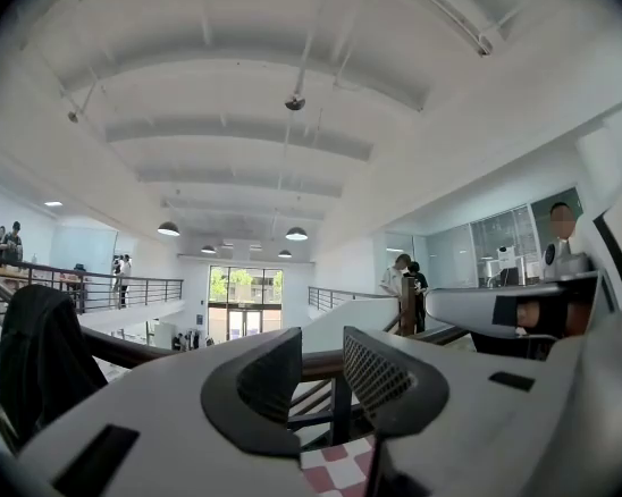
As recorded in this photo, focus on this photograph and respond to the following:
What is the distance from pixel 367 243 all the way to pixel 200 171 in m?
4.48

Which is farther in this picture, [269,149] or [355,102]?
[269,149]

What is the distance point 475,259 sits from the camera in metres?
2.70

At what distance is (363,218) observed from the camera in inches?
139.19

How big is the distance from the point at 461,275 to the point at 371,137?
3.52 m

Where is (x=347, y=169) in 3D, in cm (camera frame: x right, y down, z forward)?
(84.5, -185.3, 373.2)

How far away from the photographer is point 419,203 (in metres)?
2.02

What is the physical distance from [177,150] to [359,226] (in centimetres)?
437.7

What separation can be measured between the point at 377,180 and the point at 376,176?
0.12m

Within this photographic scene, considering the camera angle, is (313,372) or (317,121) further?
(317,121)

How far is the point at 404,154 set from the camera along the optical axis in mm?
2238

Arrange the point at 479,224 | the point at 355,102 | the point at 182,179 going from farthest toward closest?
the point at 182,179 > the point at 479,224 > the point at 355,102

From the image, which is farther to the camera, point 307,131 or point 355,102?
point 307,131

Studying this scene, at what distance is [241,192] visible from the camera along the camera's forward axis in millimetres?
4614

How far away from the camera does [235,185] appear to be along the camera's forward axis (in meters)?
4.04

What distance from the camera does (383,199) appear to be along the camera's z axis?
284.0 centimetres

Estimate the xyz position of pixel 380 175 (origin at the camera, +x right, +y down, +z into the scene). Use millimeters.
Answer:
(1288, -1374, 2893)

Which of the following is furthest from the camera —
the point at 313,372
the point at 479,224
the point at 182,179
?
the point at 182,179

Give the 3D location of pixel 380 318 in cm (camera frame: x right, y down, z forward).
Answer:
(97.2, 99.2, 220.0)

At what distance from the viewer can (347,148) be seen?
3084mm

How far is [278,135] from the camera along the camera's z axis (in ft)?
9.14

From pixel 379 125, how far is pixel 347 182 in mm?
1895

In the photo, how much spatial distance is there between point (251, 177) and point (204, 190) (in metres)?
1.52
